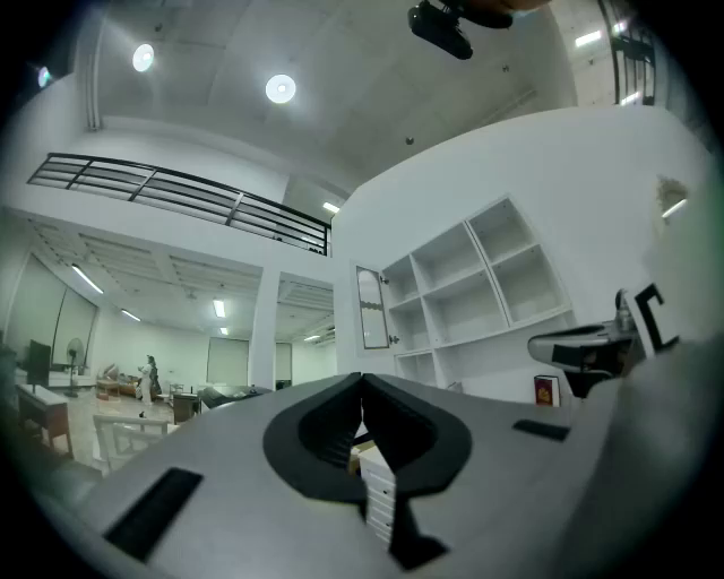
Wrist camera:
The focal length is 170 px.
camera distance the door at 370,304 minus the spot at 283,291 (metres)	-1.62
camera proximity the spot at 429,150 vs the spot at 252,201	spot at 429,150
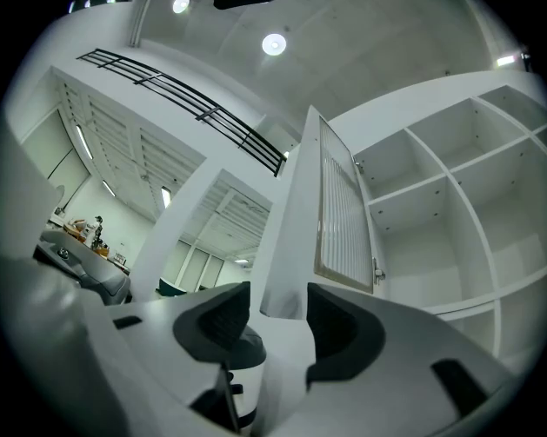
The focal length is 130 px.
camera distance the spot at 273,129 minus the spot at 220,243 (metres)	-1.34
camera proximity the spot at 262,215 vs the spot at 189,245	spot at 262,215
